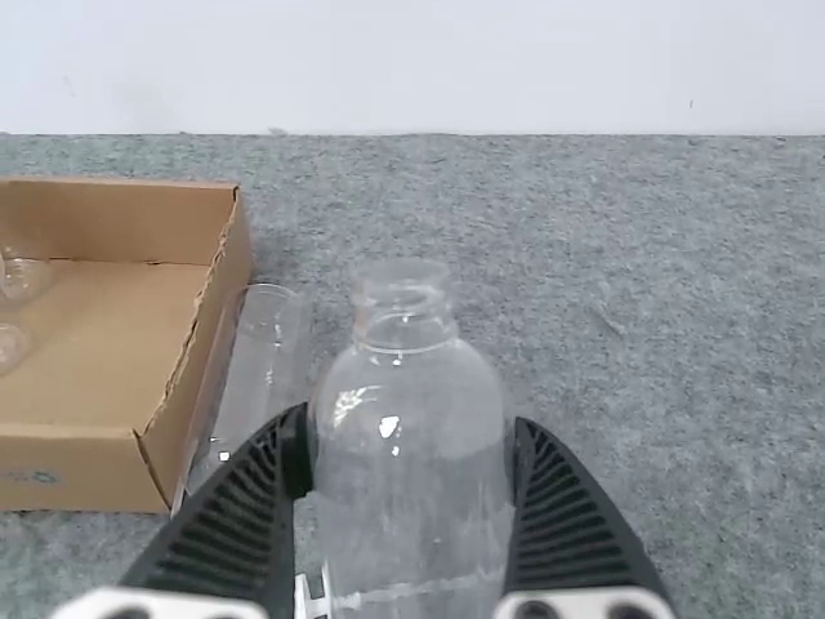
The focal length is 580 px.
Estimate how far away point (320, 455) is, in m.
0.126
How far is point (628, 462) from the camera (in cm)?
26.5
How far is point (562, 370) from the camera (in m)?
0.302
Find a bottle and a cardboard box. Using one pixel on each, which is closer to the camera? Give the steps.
Bottle: pixel (414, 508), depth ≈ 12.7 cm
Cardboard box: pixel (147, 257), depth ≈ 32.9 cm
Depths: 12.7 < 32.9
Closer: bottle
